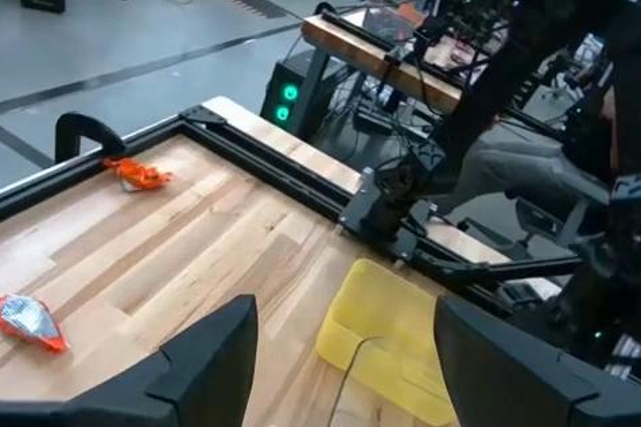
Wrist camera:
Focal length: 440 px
(1) How far are the tips of the gripper jaws from the red candy packet at (22, 314)?
(a) 39 cm
(b) 85 cm
Solution: a
